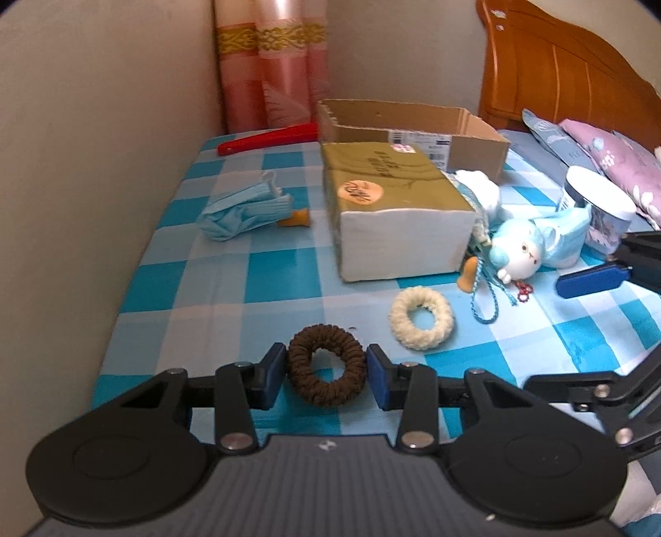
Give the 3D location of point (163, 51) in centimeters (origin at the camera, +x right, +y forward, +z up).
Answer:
(-20.3, 26.4, 28.1)

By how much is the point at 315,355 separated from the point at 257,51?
0.622 metres

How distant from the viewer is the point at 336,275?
0.233 m

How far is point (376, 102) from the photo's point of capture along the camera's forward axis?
387 mm

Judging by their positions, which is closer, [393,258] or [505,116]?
[393,258]

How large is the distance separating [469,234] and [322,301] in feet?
0.382

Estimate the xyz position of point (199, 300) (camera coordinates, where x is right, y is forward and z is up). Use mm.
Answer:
(-95, 215, -17)

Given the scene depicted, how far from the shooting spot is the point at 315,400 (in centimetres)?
14.2

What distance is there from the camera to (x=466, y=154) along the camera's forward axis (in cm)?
31.8

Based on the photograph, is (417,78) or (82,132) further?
(417,78)

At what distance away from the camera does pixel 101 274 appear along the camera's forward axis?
189 mm

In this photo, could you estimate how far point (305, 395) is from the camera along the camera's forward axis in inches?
5.59

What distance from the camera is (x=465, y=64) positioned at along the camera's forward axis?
3.148 ft

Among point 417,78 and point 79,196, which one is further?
point 417,78

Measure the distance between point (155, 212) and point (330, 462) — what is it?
12.73 inches

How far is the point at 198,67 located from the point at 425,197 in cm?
46.9

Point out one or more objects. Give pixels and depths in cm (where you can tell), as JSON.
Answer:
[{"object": "wooden headboard", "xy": [558, 62]}, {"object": "tissue pack", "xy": [393, 207], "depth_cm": 18.8}, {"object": "blue plush toy", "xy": [521, 252], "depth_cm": 19.8}, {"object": "brown scrunchie", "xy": [326, 366], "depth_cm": 17.5}, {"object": "open cardboard box", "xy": [413, 128]}, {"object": "crumpled blue face mask", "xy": [244, 211], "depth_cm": 25.1}]

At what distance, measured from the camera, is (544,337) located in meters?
0.181
